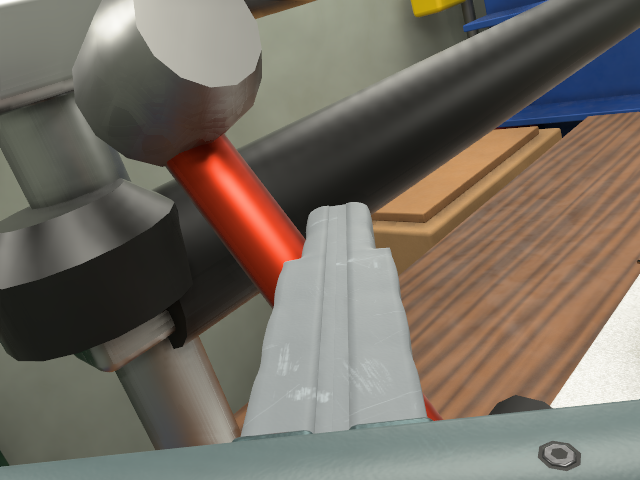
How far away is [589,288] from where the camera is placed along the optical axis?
0.832 metres

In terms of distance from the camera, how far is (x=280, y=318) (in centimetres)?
13.2

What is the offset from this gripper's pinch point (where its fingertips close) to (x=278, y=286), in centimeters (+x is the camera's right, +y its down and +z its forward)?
(-1.9, 1.4, -6.0)

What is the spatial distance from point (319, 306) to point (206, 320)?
204mm

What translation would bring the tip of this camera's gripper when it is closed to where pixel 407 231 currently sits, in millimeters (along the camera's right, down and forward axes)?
(234, -22, 1381)

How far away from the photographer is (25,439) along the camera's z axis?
58.02 inches

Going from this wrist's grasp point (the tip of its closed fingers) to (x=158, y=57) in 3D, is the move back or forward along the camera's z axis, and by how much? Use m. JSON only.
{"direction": "back", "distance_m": 0.034}

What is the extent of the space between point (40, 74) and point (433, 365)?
0.633 m

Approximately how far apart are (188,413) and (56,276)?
0.139 metres

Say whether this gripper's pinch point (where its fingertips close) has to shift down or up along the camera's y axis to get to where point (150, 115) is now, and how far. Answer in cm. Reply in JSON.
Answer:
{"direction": "up", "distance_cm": 3.9}

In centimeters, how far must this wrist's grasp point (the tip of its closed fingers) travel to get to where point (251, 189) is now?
3.8

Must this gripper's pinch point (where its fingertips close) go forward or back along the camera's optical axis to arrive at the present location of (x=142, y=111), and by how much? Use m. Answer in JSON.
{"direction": "back", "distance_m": 0.023}

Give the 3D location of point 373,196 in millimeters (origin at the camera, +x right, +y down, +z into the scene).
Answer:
(38, -31, 410)

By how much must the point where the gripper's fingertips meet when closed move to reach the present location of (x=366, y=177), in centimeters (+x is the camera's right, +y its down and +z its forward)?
(2.4, -4.2, 18.9)

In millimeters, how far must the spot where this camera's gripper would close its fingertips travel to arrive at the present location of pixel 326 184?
169

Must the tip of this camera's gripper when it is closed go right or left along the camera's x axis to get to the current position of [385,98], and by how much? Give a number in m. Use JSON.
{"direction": "right", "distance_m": 0.042}

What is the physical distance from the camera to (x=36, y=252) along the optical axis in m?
0.262

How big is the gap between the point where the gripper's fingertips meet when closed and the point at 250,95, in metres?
0.059

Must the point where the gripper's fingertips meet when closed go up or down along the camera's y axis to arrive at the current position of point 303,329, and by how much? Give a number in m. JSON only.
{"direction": "down", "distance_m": 0.021}

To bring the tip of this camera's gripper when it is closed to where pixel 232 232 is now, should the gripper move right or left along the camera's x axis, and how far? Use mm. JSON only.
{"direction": "left", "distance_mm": 40}
